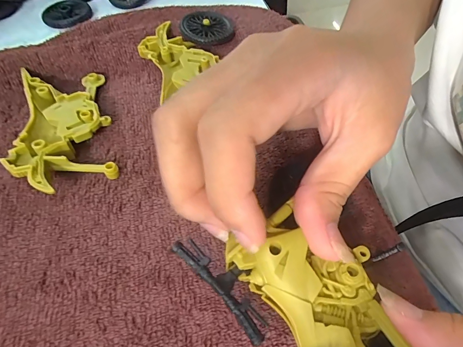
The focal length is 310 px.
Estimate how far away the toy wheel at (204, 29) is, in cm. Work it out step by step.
Edge pixels: (179, 28), (235, 29)
Actual size ≈ 4.1 cm
Apparent size = sqrt((235 - 179)^2 + (29 - 28)^2) = 56 px
Distance from the camera = focal length * actual size / apparent size = 310 * 4.1 / 56 = 22.7 cm
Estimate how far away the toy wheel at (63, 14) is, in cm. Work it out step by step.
Edge pixels: (43, 22), (90, 6)
Actual size ≈ 4.2 cm
Apparent size = sqrt((90 - 43)^2 + (22 - 6)^2) = 50 px
Distance from the camera = focal length * actual size / apparent size = 310 * 4.2 / 50 = 26.0 cm
